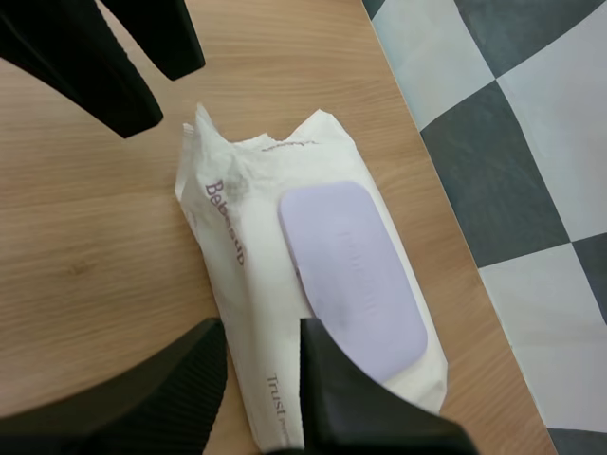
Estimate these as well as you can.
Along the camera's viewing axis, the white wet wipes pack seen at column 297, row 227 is 192mm out.
